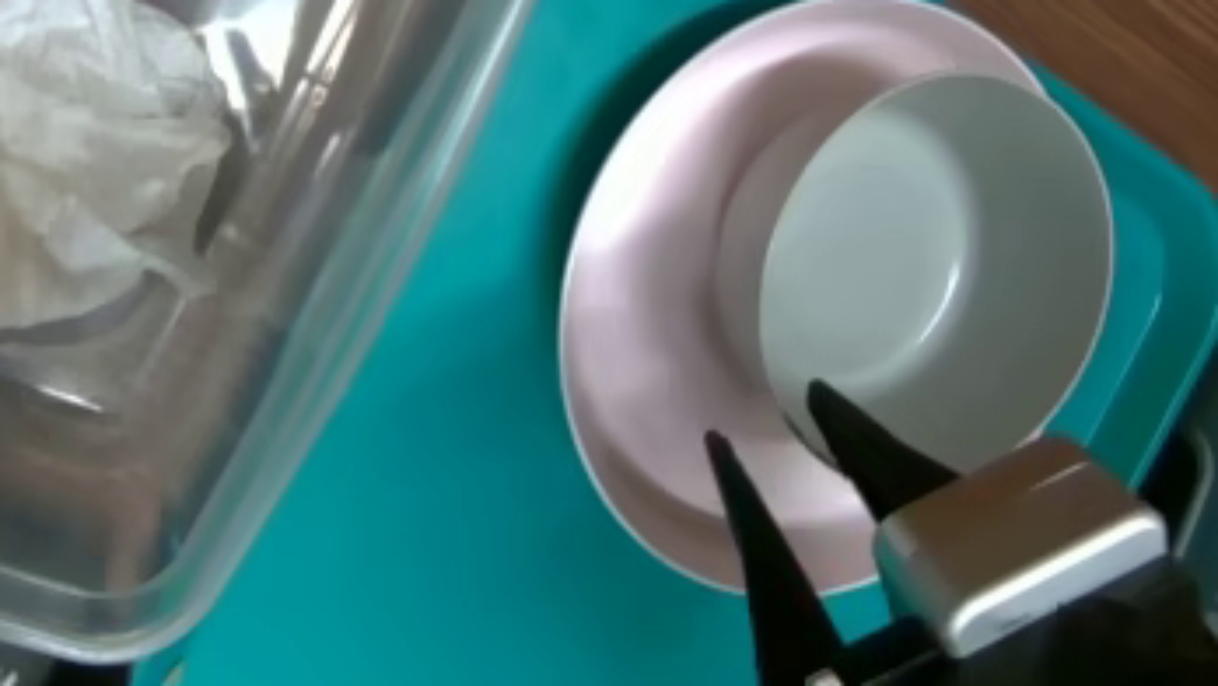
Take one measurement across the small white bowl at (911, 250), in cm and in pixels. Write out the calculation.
Physical span ≈ 12.3 cm
Opposite edges: (720, 245), (1107, 286)
Span in the image = √((1107 - 720)² + (286 - 245)²) = 389 px
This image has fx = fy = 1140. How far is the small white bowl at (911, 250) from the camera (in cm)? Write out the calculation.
Distance = focal length · physical span / span in the image = 1140 · 12.3 / 389 = 36.0 cm
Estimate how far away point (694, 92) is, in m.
0.318
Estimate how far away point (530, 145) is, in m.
0.325
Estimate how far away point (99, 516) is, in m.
0.297
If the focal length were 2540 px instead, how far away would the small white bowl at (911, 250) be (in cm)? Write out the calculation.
Distance = focal length · physical span / span in the image = 2540 · 12.3 / 389 = 80.3 cm
